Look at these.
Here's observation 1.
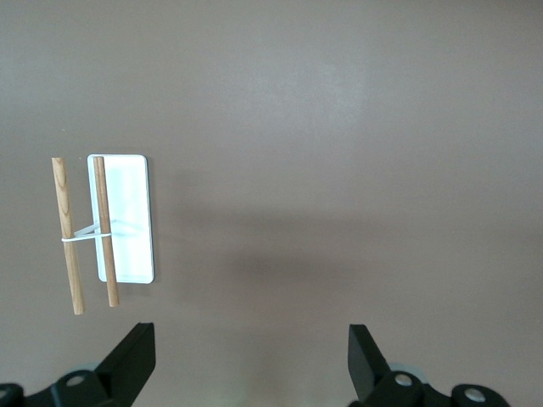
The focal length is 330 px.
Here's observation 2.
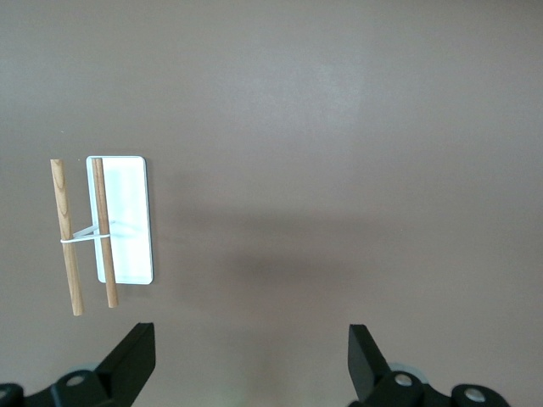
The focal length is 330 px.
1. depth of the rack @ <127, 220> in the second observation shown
23.6 inches
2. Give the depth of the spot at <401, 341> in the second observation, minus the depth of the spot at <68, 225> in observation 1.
5.3 inches
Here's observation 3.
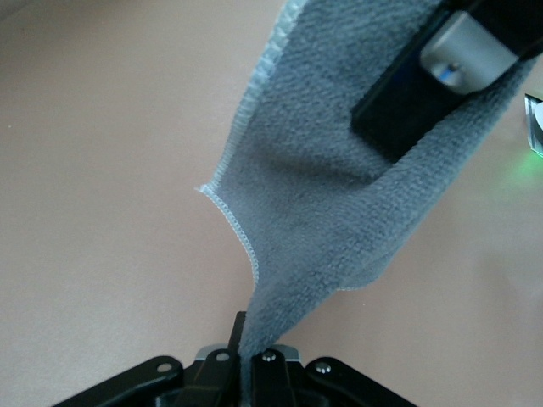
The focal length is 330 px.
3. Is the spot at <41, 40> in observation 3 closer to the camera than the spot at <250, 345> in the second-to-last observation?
yes
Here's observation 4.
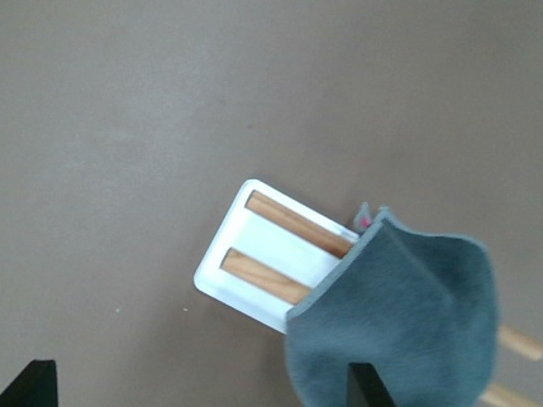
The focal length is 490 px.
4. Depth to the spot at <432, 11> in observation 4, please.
18.2 inches
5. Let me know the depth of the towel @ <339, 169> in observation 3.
4.7 inches
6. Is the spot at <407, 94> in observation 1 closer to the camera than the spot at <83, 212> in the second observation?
yes
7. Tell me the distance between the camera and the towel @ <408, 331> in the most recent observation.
11.8 inches
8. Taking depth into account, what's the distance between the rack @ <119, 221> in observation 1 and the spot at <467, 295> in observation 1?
25.3 inches
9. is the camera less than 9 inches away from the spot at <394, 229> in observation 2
no
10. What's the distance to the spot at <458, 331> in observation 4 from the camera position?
12.0 inches
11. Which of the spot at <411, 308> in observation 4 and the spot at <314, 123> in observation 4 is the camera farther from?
the spot at <314, 123> in observation 4
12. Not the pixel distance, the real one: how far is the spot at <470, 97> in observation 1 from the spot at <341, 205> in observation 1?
10.5 inches
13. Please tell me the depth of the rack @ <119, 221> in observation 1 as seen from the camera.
23.6 inches
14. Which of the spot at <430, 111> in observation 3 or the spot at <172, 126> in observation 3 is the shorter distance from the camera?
the spot at <430, 111> in observation 3
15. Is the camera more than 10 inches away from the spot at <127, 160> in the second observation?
yes
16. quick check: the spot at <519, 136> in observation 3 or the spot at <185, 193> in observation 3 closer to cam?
the spot at <185, 193> in observation 3
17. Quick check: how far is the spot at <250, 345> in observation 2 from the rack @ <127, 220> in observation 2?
13.0 inches
